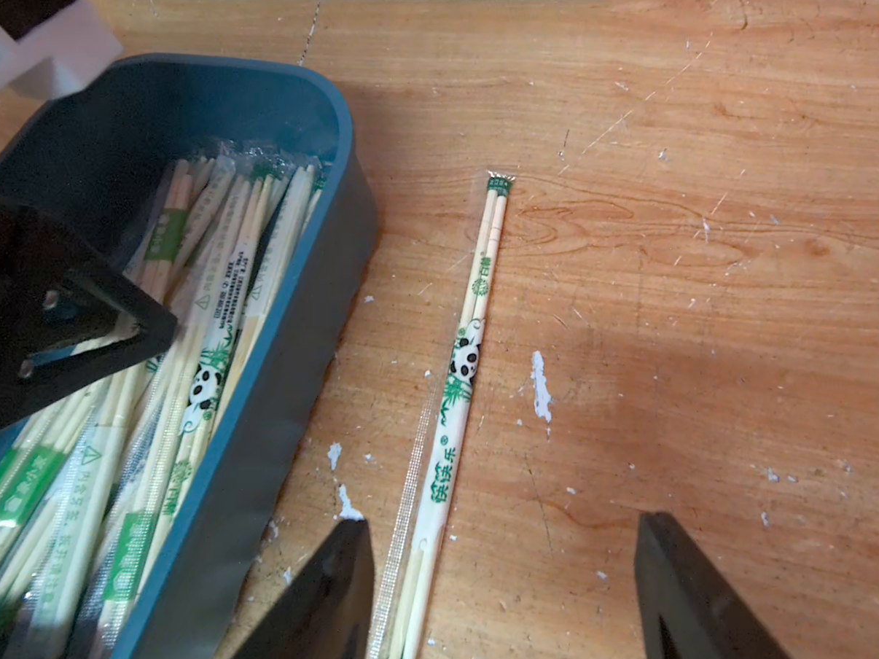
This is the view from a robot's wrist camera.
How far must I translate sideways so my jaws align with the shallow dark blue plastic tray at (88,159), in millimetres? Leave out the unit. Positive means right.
-212
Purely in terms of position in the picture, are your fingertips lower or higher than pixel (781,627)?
higher
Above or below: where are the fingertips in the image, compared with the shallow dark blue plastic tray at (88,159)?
below
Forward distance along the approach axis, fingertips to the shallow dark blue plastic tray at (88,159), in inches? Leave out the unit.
7.0
